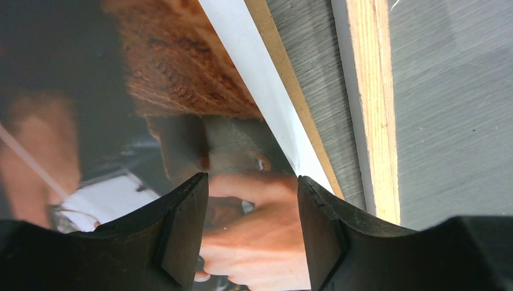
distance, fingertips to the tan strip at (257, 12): 8.5 cm.
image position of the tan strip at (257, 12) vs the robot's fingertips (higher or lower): Higher.
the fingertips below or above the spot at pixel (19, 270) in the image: Above.
